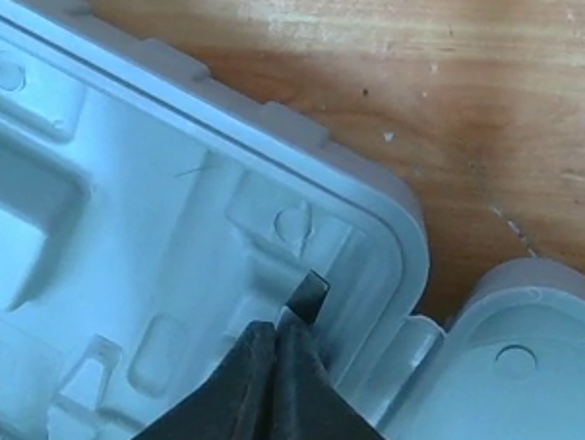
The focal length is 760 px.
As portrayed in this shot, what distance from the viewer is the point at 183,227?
0.164 meters

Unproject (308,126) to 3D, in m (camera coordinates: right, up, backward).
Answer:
(0.003, 0.018, -0.144)

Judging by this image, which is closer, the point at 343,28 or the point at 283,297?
the point at 343,28

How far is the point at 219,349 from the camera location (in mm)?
173

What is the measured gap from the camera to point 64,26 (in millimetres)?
132

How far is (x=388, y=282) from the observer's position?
0.137m

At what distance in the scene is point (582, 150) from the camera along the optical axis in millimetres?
138

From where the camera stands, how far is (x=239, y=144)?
135 millimetres

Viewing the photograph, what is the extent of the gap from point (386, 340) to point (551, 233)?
3.8cm

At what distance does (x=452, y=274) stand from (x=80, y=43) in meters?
0.085

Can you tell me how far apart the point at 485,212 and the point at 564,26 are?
0.124 ft

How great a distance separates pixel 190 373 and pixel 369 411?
0.045 m

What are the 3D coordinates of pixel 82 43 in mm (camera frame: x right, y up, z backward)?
(-36, 30, -132)

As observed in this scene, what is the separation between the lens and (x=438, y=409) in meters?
0.159

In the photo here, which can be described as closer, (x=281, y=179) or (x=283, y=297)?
(x=281, y=179)

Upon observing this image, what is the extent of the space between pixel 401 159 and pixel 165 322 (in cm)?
6.8

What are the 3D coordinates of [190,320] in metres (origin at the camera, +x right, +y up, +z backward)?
(-0.023, -0.023, -0.173)

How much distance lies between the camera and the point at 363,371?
151mm

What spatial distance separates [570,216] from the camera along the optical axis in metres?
0.144
